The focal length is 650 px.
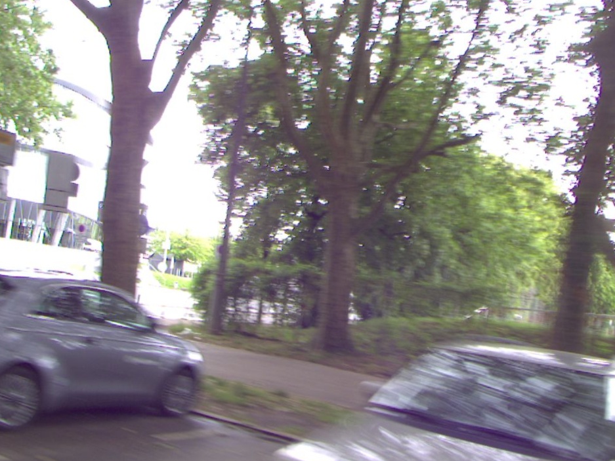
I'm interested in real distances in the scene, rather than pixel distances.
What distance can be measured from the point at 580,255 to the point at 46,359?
214 inches

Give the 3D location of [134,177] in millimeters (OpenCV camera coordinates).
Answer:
(-2752, -797, 10478)

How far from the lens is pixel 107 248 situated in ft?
33.7

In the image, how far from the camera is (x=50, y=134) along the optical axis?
35.5m

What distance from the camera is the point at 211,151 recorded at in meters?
25.5

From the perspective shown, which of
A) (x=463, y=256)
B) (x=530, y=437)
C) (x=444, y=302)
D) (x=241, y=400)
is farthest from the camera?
(x=463, y=256)

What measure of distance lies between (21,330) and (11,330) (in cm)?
9

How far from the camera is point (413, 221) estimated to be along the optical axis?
2368 cm

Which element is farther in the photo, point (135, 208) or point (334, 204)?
point (334, 204)

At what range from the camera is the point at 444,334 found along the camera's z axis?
1938 centimetres

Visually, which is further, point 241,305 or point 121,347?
point 241,305

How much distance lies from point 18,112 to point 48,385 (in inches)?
1221

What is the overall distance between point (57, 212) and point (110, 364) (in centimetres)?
796

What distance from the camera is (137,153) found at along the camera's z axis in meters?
10.5

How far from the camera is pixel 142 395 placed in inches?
291

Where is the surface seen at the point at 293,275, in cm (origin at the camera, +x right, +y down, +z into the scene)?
(-40, 123, 1838)

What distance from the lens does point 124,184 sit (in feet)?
34.1

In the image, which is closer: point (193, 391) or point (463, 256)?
point (193, 391)

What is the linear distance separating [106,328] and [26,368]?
950 millimetres

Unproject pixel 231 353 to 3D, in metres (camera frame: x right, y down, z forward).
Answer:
(-1.82, 2.83, 15.26)

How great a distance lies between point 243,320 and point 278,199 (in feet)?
17.5

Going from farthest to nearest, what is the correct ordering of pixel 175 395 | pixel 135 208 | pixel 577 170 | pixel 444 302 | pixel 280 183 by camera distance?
1. pixel 280 183
2. pixel 444 302
3. pixel 135 208
4. pixel 175 395
5. pixel 577 170

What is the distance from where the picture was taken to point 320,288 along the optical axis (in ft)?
58.8
